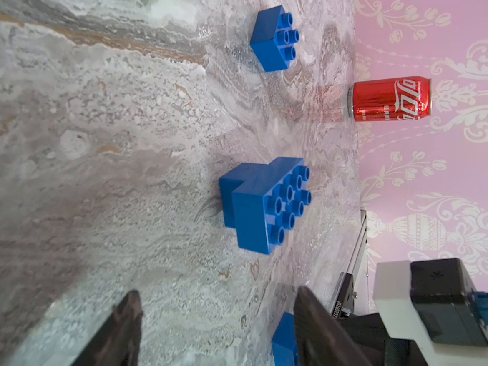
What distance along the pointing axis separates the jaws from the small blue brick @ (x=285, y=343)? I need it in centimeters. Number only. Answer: 8.1
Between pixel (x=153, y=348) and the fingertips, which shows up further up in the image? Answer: the fingertips
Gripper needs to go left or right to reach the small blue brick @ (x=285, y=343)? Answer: right
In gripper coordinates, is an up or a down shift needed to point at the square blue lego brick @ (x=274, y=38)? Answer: up
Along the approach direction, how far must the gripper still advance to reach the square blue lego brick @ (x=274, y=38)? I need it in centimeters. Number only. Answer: 14.5
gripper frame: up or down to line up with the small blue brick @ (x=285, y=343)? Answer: down
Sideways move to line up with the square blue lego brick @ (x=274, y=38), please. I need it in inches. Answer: right: 1.5
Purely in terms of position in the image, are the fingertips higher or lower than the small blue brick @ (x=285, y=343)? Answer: higher
